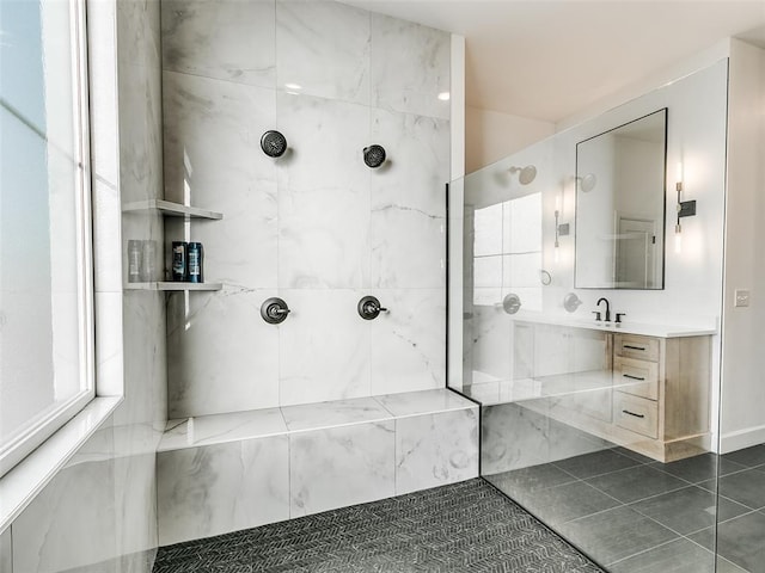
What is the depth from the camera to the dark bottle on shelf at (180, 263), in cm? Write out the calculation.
Edge pixels: (180, 241), (179, 281)
Physical size across the view ≈ 19.7 cm
Apparent size = sqrt((180 - 179)^2 + (281 - 241)^2) = 40 px
Focal length ≈ 390 px
Depth = focal length * physical size / apparent size = 390 * 19.7 / 40 = 192.1 cm
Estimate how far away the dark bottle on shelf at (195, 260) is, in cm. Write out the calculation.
Edge pixels: (195, 241), (194, 283)
Physical size across the view ≈ 20.2 cm
Apparent size = sqrt((195 - 194)^2 + (283 - 241)^2) = 42 px
Depth = focal length * physical size / apparent size = 390 * 20.2 / 42 = 187.6 cm
